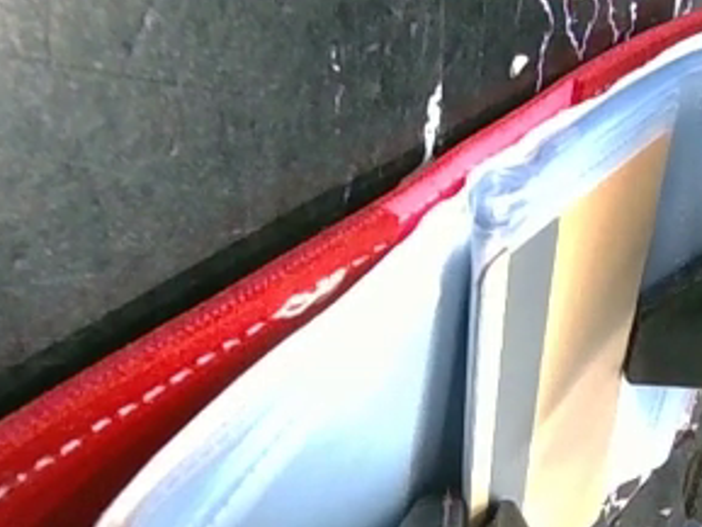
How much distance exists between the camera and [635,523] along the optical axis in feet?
0.857

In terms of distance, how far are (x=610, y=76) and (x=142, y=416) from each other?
87 millimetres

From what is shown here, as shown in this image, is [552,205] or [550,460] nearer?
[552,205]

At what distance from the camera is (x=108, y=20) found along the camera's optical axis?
78 mm

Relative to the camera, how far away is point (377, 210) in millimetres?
107

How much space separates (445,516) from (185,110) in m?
0.067

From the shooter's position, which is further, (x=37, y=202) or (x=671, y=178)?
(x=671, y=178)

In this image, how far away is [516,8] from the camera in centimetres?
12.0

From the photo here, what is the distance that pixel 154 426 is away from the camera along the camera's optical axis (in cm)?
8.8

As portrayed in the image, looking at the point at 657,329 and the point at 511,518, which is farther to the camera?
the point at 657,329

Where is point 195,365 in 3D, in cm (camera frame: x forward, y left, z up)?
(9.0, 1.4, -1.0)

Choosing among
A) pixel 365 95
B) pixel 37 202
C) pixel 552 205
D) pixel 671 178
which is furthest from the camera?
pixel 671 178

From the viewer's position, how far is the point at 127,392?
3.34 inches

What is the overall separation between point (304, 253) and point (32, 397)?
0.099 ft

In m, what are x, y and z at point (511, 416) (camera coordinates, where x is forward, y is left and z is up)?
(0.138, -0.024, -0.022)

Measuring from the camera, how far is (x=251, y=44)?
9.0 cm

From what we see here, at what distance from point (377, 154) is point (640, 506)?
18.8 centimetres

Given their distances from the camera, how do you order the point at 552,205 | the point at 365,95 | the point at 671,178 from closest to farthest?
the point at 365,95 → the point at 552,205 → the point at 671,178

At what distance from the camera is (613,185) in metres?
0.140

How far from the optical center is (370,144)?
10.7 centimetres

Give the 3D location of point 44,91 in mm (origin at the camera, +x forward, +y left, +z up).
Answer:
(76, 22, 12)

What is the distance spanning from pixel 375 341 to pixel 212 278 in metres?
0.024

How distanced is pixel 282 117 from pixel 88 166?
0.071 feet
